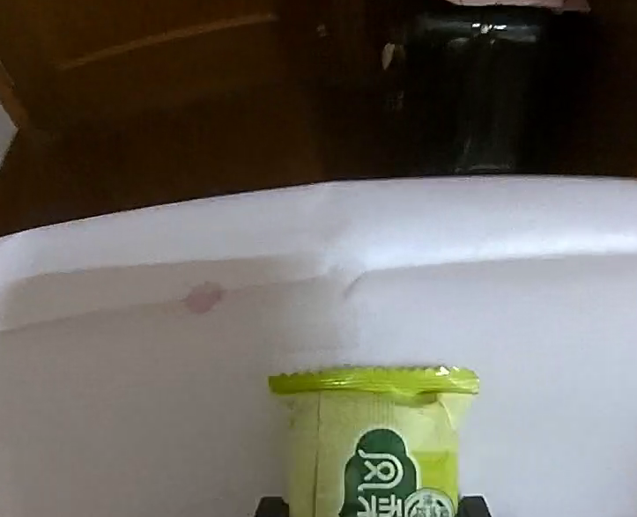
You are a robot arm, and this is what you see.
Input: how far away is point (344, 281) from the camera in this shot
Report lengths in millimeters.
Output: approx. 154 millimeters
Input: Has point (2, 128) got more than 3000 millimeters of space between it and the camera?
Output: nope
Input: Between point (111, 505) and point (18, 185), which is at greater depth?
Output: point (18, 185)
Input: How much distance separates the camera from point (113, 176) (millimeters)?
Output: approx. 1170 millimeters
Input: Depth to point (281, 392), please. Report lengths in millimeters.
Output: approx. 124 millimeters
